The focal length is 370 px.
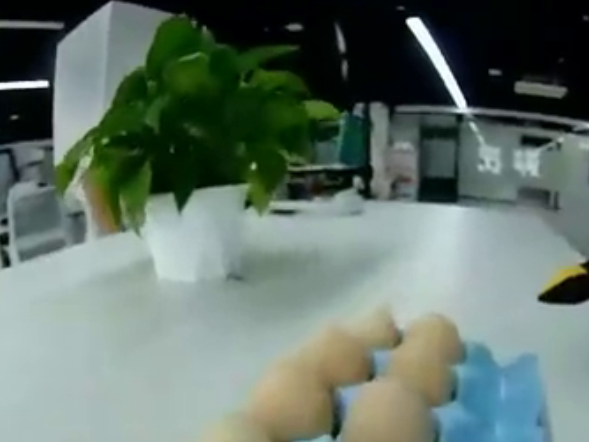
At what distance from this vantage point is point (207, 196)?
0.472 m

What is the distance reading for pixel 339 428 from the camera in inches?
5.96

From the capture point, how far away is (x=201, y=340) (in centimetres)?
32.1

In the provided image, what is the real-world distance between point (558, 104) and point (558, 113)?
0.142 metres

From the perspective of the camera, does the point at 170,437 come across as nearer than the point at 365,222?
Yes

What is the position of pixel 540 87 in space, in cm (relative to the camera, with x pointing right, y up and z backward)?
(347.3, 219.8, -443.2)

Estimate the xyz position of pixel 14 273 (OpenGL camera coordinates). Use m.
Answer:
(-0.622, -0.075, -0.657)

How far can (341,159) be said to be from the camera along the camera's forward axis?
5.260 ft

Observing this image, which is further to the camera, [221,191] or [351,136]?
[351,136]

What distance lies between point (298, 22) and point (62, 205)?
308.1cm

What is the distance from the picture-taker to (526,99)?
481.1 centimetres

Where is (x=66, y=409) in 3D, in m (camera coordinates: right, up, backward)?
(-0.172, -0.125, -0.211)

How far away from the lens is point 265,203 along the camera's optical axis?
0.645 meters

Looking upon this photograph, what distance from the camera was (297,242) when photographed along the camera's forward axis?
74.9cm

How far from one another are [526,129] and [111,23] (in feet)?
17.897

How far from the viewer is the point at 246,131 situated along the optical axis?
443mm

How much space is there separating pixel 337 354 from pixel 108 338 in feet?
0.846

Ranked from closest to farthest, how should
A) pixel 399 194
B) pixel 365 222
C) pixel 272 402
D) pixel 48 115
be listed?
pixel 272 402, pixel 365 222, pixel 48 115, pixel 399 194

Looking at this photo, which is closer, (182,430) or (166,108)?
(182,430)

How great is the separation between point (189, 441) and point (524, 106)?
6.082m

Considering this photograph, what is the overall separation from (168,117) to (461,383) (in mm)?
360

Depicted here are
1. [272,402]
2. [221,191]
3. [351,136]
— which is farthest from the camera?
[351,136]

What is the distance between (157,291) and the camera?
474 millimetres
